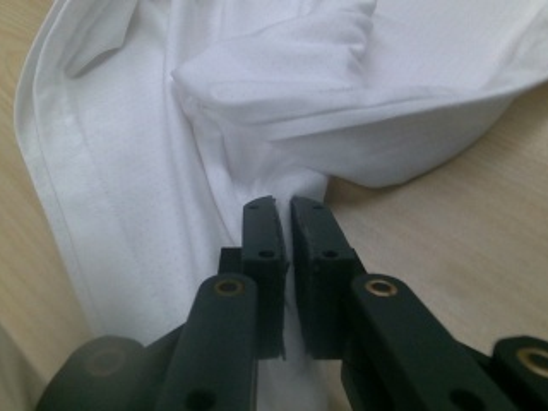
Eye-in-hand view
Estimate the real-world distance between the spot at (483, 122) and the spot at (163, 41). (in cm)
The distance is about 13.4 centimetres.
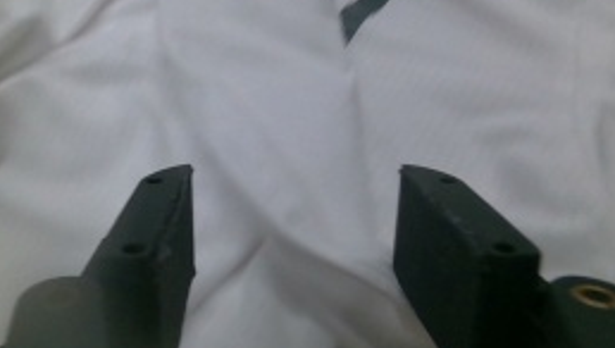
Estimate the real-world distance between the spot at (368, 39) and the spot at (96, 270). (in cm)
The distance is about 16.6 centimetres.
